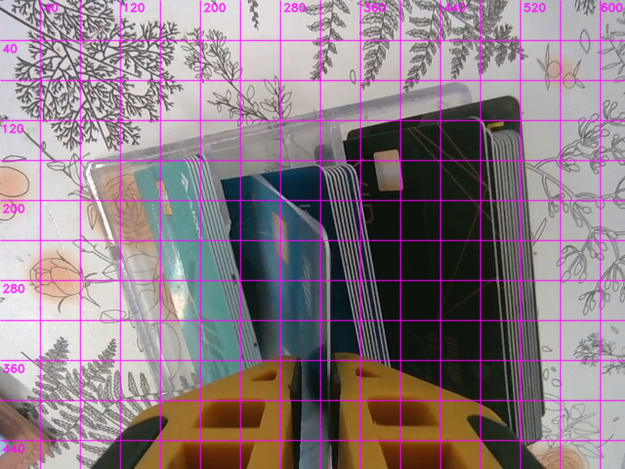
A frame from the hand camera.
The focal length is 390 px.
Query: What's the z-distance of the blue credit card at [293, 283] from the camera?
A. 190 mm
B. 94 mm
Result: B
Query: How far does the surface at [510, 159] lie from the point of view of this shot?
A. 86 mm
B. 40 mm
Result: A
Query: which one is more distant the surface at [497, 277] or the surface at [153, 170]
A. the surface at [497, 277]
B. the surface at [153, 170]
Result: B
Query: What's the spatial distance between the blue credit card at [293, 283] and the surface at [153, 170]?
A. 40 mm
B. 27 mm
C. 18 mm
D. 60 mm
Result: D
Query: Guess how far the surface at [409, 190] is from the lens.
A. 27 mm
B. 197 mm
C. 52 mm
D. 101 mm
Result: D
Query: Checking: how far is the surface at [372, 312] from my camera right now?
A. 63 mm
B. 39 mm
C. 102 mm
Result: C
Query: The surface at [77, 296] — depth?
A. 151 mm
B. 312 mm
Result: A
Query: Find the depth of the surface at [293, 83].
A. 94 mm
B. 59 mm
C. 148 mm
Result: C
